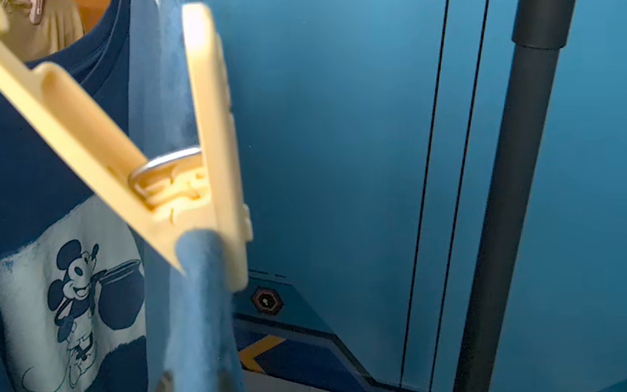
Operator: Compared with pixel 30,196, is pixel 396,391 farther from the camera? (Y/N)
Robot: Y.
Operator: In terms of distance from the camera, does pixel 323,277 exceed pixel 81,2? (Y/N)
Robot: Y.
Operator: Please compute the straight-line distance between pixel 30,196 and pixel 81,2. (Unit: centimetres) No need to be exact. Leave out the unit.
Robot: 32
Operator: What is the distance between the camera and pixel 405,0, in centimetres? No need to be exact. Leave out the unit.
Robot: 57
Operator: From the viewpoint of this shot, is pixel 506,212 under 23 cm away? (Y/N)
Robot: N.
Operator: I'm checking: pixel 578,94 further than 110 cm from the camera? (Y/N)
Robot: N.
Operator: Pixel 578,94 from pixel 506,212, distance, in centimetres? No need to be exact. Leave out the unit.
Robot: 30
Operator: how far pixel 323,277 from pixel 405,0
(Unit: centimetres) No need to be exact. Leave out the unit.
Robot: 36
